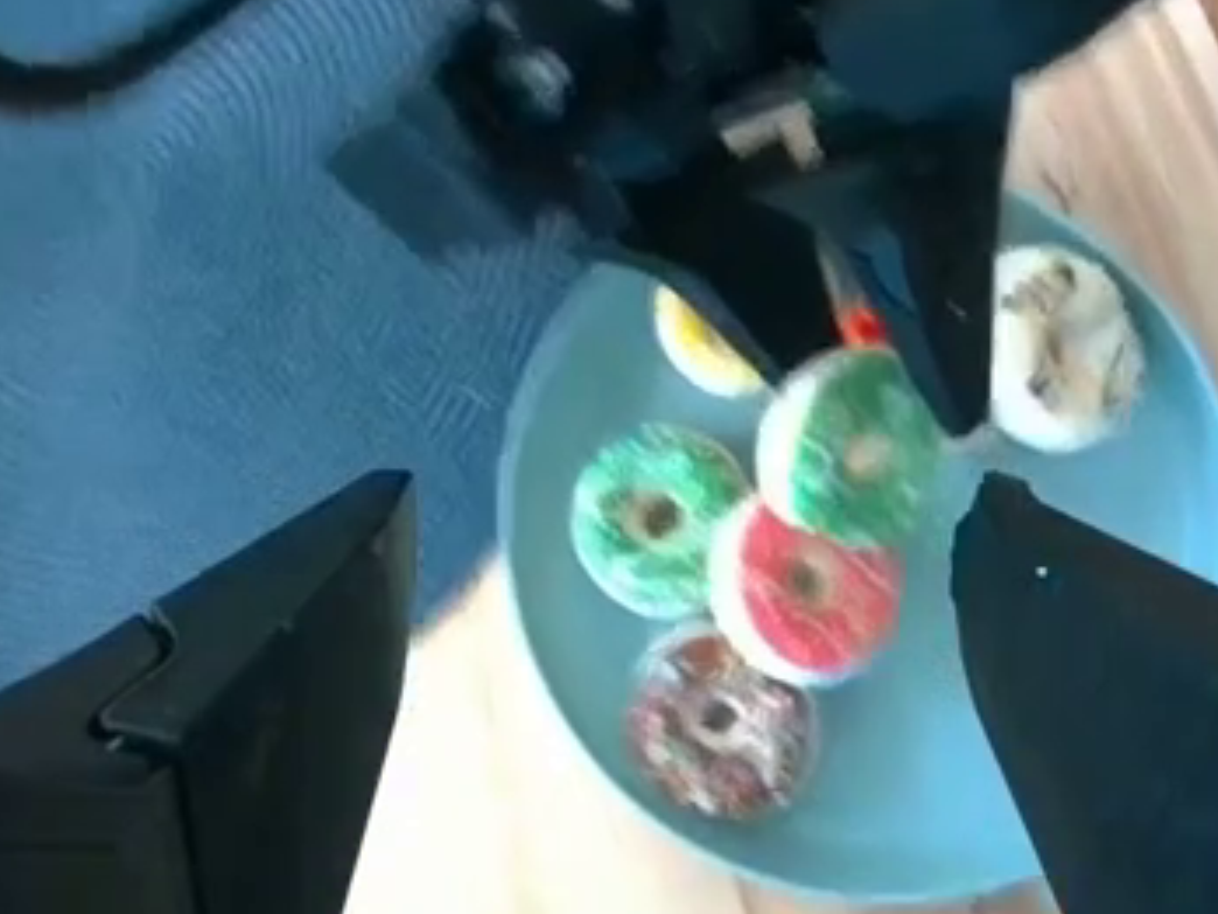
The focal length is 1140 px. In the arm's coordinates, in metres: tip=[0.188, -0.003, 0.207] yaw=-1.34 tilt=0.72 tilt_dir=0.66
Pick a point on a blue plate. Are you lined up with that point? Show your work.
Blue plate: at (897, 831)
Going straight down, the gripper lands at: (919, 627)
Gap right in the image ≈ -0.009 m
Gap up in the image ≈ -0.049 m
Image right, in the arm's axes = (cos(yaw), sin(yaw)) = (cos(-1.34), sin(-1.34)) = (0.229, -0.973)
Image up, in the arm's axes = (-sin(yaw), cos(yaw)) = (0.973, 0.229)
Move = gap right · image right + gap up · image up = -0.009 · (0.229, -0.973) + (-0.049) · (0.973, 0.229) = (-0.050, -0.002) m
Target = tip + move = (0.188, -0.003) + (-0.050, -0.002) = (0.138, -0.005) m
Distance to move = √((-0.050)² + (-0.002)²) = 0.050 m
Lined up (within 0.02 m)? 0.050 ≥ 0.02, so no
